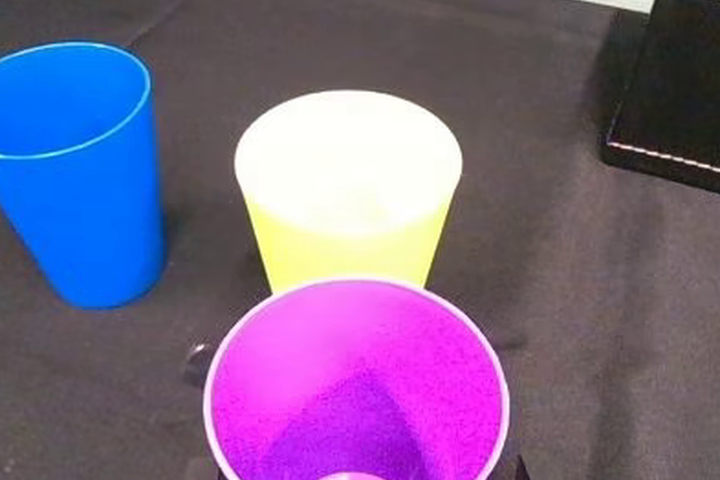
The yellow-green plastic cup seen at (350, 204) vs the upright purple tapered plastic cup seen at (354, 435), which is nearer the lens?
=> the upright purple tapered plastic cup
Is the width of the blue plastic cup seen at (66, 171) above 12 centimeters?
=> no
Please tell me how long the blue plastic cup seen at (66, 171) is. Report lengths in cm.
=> around 9.2 centimeters
